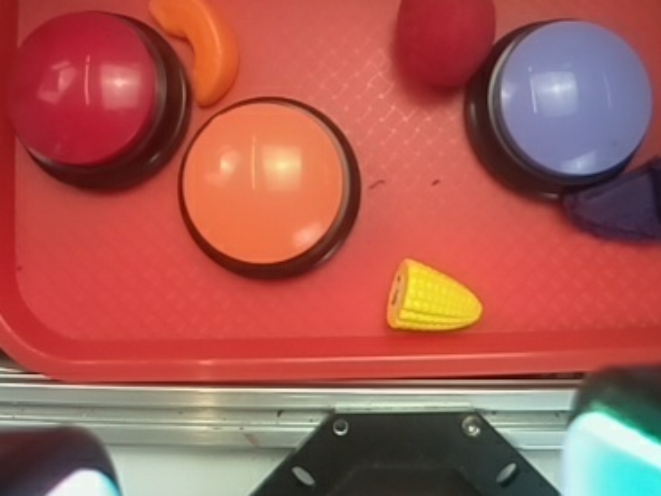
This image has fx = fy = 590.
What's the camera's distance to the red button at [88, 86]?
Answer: About 263 millimeters.
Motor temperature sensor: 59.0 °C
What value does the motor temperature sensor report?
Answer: 59.0 °C
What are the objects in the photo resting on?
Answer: A red textured tray
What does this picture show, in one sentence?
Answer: It shows three colourful dome buttons and a few small toy-like objects on a red tray, seen from above with parts of a gripper in view.
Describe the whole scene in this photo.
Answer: A red tray with a textured surface holds three dome-shaped buttons with black bases, coloured red, orange and light blue. Around them are a yellow toy corn cob piece, a curved orange piece, a round red object and a dark blue object at the right edge. Below the tray there is a metal rail, with black gripper parts at the bottom of the view.
